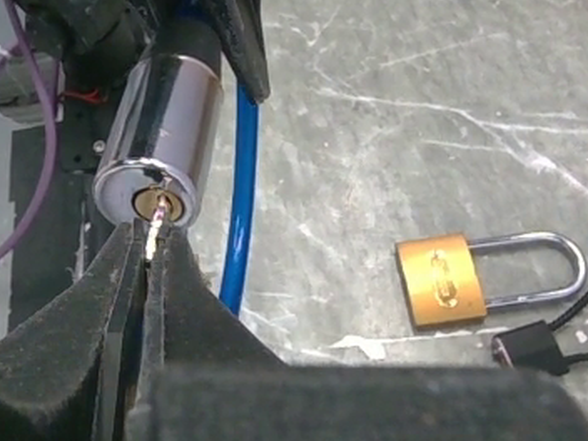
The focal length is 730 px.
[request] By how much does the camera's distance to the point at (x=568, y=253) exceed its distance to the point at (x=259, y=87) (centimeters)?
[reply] roughly 29.2 centimeters
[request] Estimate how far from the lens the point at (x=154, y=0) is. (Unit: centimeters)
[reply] roughly 19.5 centimeters
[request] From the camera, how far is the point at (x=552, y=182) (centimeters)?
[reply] roughly 53.2 centimeters
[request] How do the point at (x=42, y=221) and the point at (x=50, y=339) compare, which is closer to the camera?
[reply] the point at (x=50, y=339)
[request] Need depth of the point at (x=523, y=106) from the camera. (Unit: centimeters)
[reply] roughly 55.6 centimeters
